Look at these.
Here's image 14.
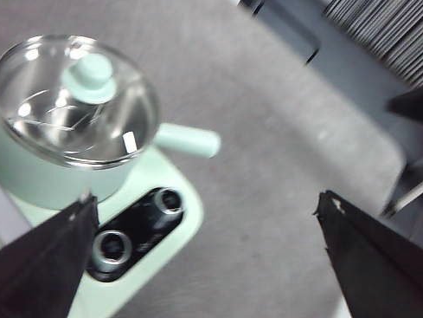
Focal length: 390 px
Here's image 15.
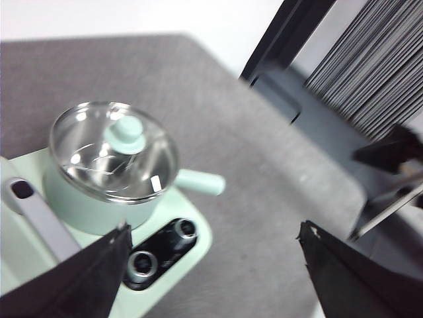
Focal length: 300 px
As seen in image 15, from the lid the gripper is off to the right.
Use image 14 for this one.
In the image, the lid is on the left.
